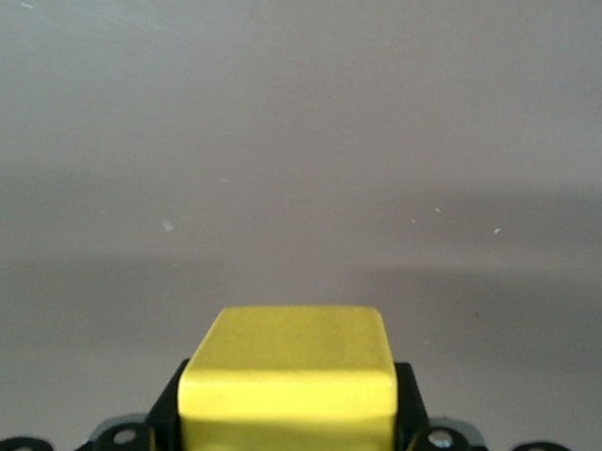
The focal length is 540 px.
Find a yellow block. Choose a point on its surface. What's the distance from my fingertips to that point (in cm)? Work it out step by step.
Where the fingertips would meet: pixel (300, 391), depth ≈ 16.4 cm
Yellow block: pixel (287, 398), depth ≈ 12.7 cm
Forward = object depth - fingertip depth = 12.7 - 16.4 = -3.7 cm
Right of the fingertips ≈ -0.1 cm
Down from the fingertips ≈ -1.2 cm
Distance = √(forward² + right² + down²) = √((-3.7)² + (-0.1)² + (-1.2)²) = 3.9 cm
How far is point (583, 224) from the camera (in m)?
0.307
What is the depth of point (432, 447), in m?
0.112
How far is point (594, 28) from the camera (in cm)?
28.6
